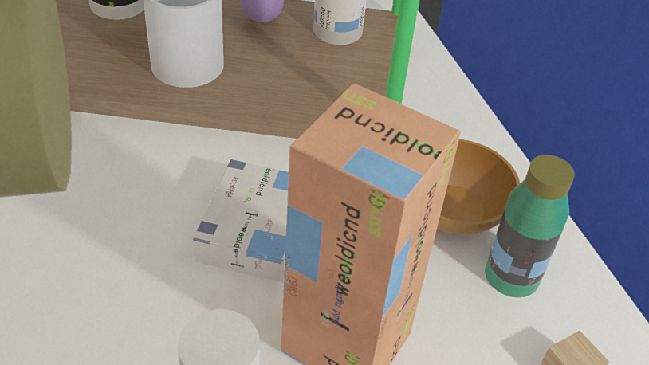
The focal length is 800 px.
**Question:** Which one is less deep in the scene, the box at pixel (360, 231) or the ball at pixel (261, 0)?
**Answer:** the box

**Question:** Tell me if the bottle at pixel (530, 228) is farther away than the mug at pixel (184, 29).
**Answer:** no

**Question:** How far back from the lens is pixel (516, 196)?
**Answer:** approx. 555 mm

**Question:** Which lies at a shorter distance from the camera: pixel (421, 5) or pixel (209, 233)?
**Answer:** pixel (209, 233)

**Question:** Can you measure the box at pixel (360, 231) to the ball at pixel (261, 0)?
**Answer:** approx. 404 mm

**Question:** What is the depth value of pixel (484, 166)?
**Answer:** approx. 670 mm

